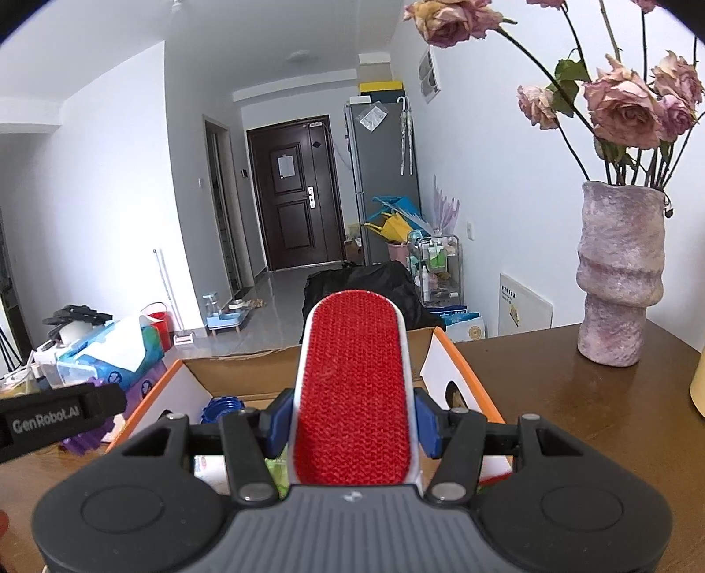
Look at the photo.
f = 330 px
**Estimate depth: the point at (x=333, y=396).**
5.0 in.

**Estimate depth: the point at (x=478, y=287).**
65.4 in.

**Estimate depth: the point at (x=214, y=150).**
125.3 in.

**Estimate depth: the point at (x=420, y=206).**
108.7 in.

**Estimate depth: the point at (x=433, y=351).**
14.7 in.

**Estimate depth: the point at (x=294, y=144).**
161.2 in.

